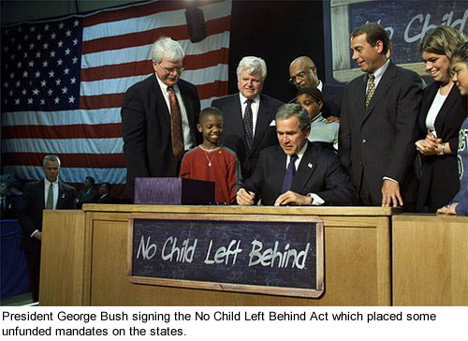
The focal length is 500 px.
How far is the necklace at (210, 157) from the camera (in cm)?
256.0
